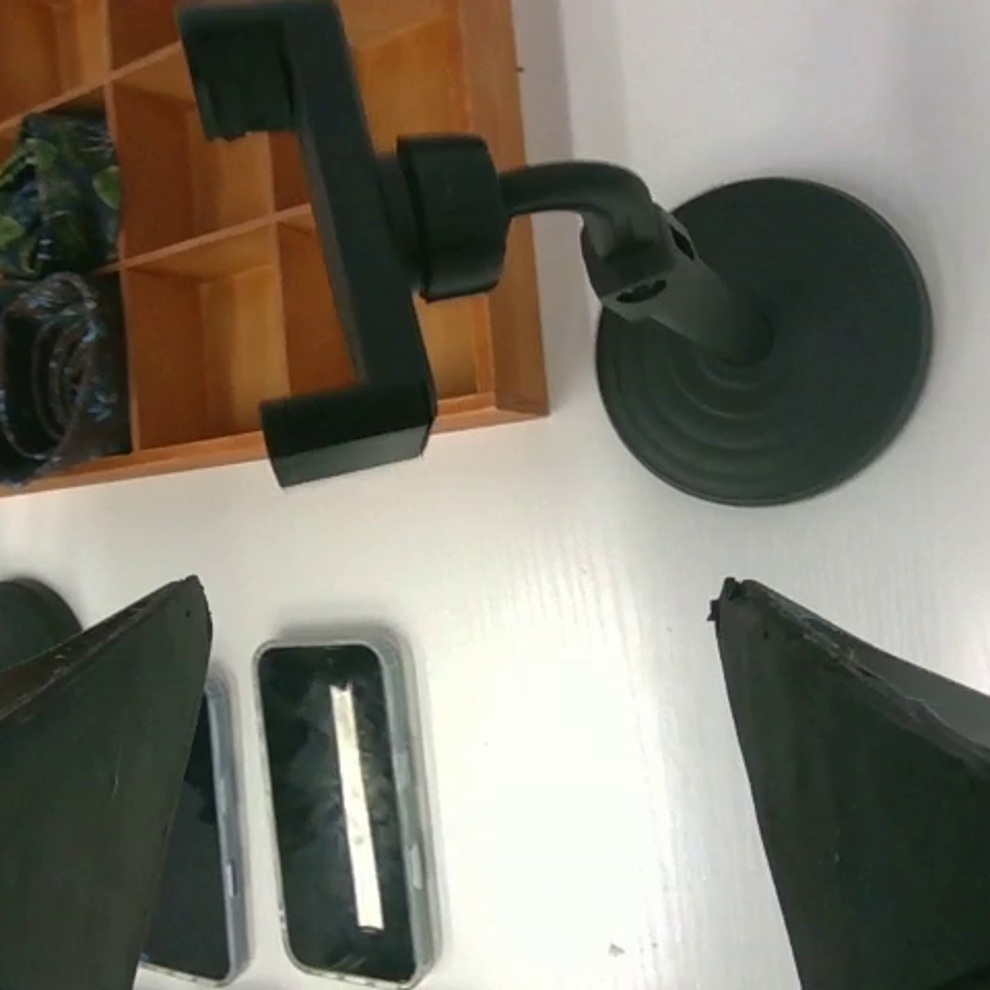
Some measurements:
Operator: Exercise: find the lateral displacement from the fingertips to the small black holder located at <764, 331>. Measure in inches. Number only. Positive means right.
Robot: 3.7
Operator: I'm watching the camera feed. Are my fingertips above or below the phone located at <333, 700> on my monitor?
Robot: Above.
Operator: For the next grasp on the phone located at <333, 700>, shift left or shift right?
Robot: left
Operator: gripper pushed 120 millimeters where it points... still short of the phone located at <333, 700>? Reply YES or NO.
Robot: NO.
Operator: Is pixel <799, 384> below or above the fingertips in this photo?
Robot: Above.
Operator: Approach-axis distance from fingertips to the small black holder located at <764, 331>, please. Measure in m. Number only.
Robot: 0.139
